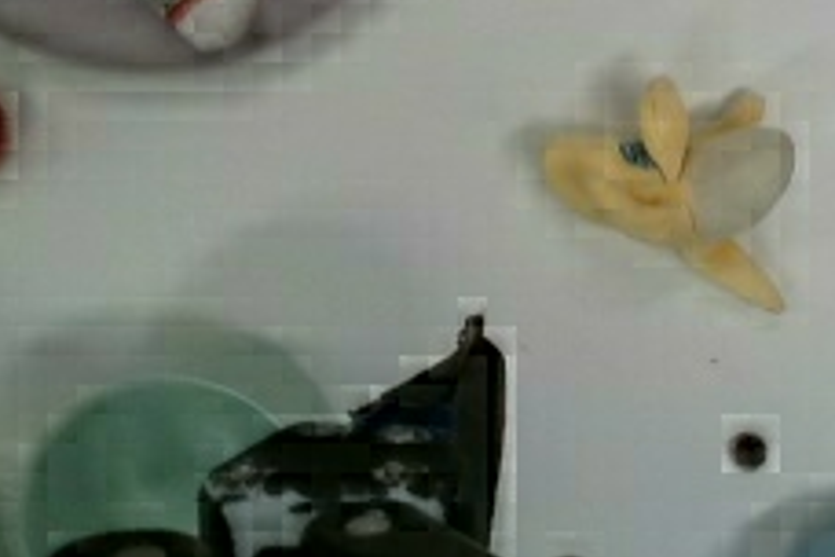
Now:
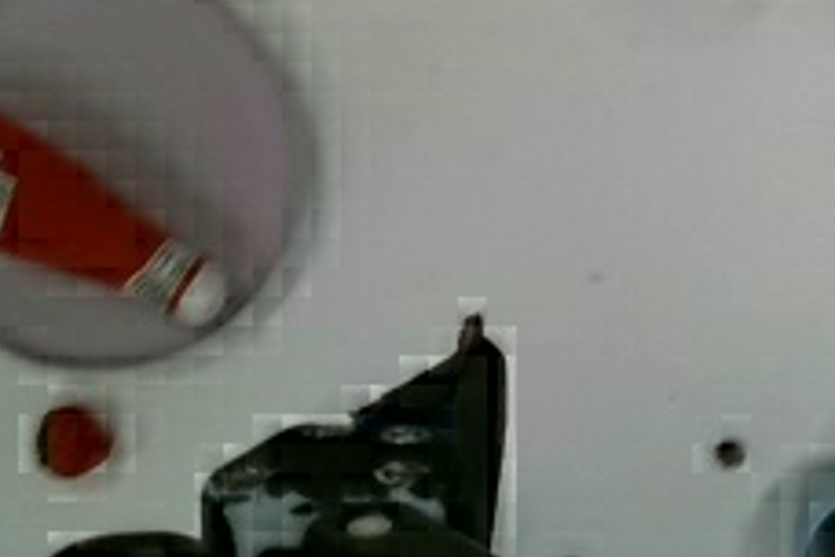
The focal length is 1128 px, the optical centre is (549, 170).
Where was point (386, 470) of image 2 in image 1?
on the gripper
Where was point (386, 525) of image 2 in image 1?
on the gripper
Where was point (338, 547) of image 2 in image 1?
on the gripper
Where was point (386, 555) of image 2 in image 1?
on the gripper
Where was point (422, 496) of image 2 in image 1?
on the gripper
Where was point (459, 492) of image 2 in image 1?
on the gripper
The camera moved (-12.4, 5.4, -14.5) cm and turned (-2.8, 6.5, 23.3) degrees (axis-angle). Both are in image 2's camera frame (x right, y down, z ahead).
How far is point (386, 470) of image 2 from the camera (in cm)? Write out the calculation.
Same point in image 1: it moves with the camera, so can't triangulate
Depth by eye ≈ 11.9 cm
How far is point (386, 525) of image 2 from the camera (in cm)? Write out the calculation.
Same point in image 1: it moves with the camera, so can't triangulate
Depth by eye ≈ 10.1 cm
